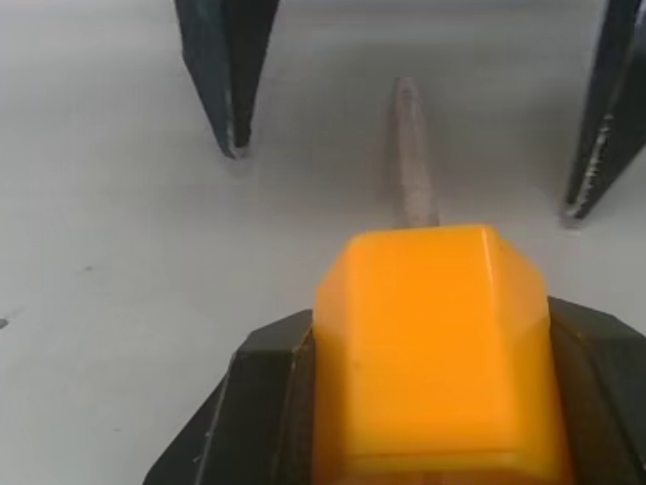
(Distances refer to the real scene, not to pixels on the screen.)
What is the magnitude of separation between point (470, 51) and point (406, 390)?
8.3 cm

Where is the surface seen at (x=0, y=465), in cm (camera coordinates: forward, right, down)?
(9.4, -4.6, 3.2)

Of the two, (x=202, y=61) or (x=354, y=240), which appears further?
(x=202, y=61)

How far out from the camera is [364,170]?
0.117m

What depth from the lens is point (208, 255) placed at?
11.1 cm

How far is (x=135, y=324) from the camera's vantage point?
10.5 centimetres

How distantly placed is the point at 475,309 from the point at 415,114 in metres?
0.056

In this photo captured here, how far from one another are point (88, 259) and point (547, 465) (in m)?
0.080

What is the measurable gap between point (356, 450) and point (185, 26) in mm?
70

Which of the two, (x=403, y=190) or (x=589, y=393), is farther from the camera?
(x=403, y=190)

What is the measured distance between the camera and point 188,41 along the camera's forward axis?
10.5 centimetres

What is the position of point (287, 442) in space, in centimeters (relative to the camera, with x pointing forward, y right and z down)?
(6.9, -0.4, 2.1)

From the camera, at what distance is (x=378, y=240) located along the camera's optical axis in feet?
0.274

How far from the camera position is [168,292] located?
10.8cm

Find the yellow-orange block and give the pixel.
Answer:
(437,368)

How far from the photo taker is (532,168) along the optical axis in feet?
0.374

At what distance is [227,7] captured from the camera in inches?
4.05

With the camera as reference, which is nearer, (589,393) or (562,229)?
(589,393)
